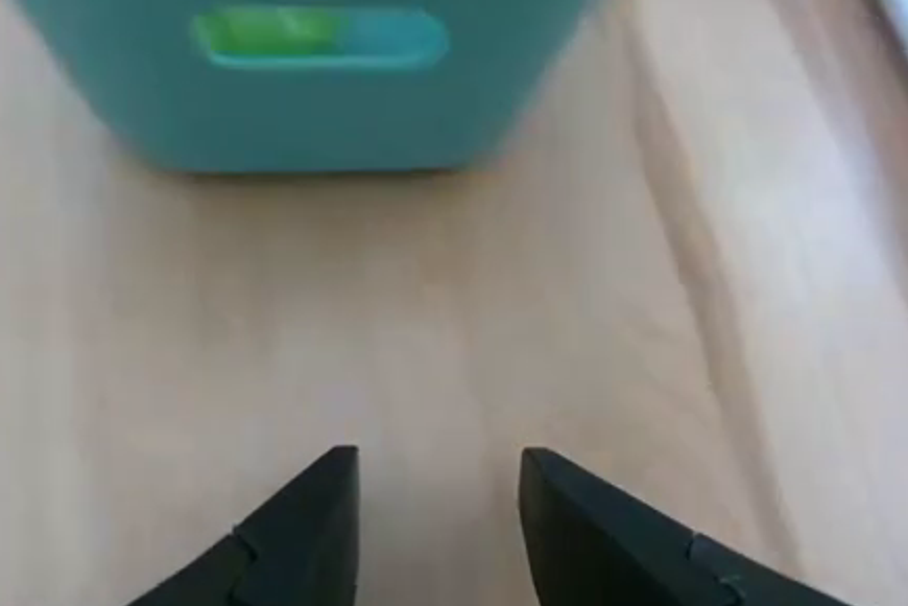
The tupperware at 316,99 closer than 20 cm to the fingertips? True or false?
Answer:
true
